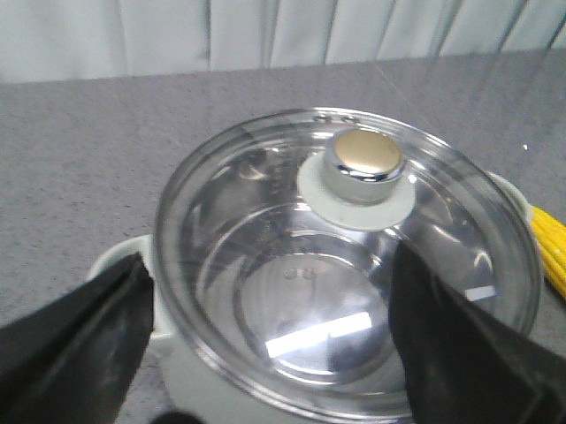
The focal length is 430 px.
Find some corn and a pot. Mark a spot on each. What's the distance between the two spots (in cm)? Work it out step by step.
Corn: at (549, 230), depth: about 42.9 cm
Pot: at (321, 194), depth: about 24.7 cm
Difference across the image: about 24.2 cm
Depth difference = 42.9 - 24.7 = 18.2 cm
Total distance = sqrt(difference across the image^2 + depth difference^2) = sqrt(24.2^2 + 18.2^2) = 30.3 cm
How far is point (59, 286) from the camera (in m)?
0.380
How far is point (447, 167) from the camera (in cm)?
32.6
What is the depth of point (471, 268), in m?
0.292
